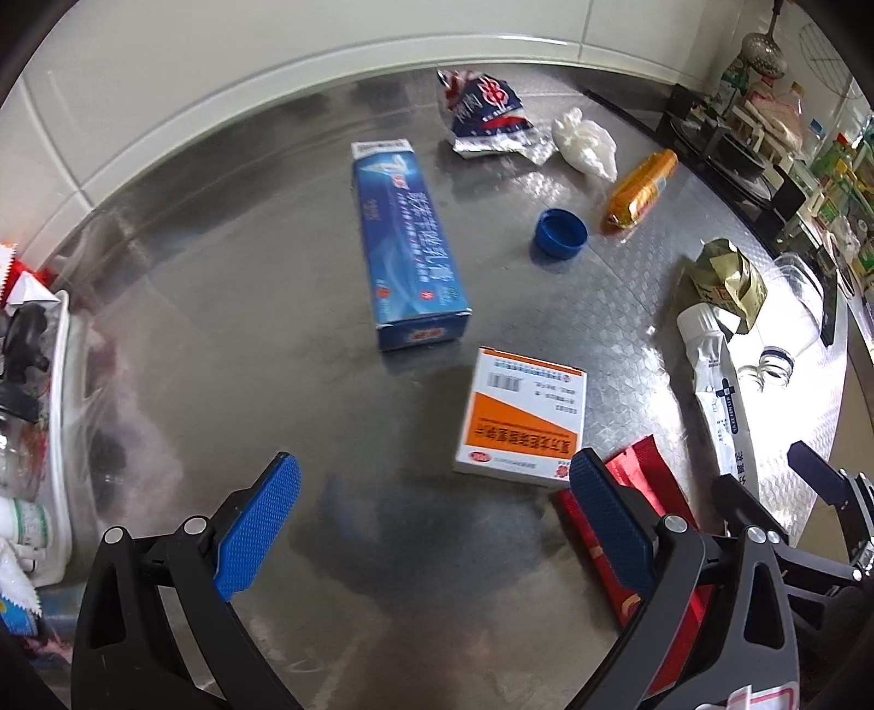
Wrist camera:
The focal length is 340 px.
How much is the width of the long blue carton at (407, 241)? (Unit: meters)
roughly 0.041 meters
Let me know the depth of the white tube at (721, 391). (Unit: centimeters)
roughly 14.2 centimeters
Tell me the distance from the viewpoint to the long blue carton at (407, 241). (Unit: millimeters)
roughly 152 millimeters
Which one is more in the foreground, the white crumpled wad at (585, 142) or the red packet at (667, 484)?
the red packet
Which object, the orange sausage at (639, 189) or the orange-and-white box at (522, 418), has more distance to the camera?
the orange sausage
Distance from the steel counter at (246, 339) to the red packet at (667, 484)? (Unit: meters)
roughly 0.224 meters
